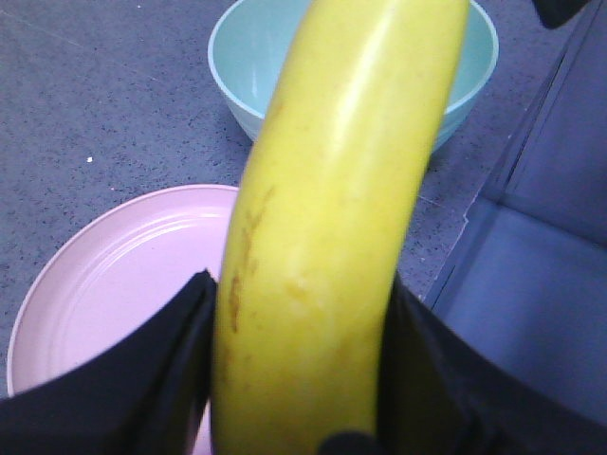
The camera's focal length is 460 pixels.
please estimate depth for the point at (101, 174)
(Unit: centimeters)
39.3 cm.

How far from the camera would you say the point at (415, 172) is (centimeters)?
9.7 cm.

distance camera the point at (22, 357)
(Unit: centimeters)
27.5 cm.

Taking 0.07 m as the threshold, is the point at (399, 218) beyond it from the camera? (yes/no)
Yes.

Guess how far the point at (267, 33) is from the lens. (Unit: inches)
15.3 in.

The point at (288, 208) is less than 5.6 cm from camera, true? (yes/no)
No.

